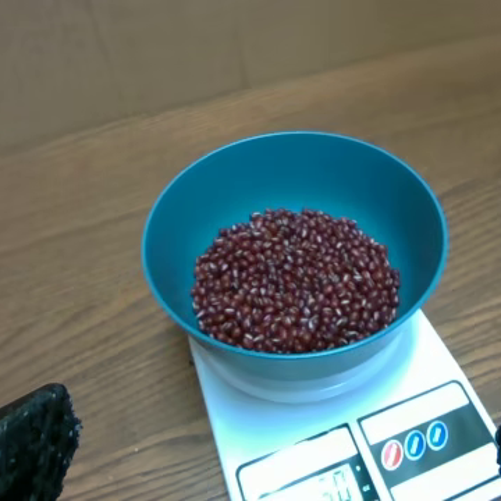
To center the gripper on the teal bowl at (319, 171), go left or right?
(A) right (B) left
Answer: A
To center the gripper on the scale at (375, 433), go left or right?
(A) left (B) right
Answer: B
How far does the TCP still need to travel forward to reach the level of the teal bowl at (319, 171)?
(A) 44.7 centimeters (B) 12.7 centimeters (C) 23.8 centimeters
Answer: C
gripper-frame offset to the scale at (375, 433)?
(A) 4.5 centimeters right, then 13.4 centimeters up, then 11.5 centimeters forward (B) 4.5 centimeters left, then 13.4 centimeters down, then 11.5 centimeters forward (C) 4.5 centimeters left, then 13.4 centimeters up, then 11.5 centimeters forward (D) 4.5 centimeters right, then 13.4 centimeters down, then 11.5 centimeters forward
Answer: D
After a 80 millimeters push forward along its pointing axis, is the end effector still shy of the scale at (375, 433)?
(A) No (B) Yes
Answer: B
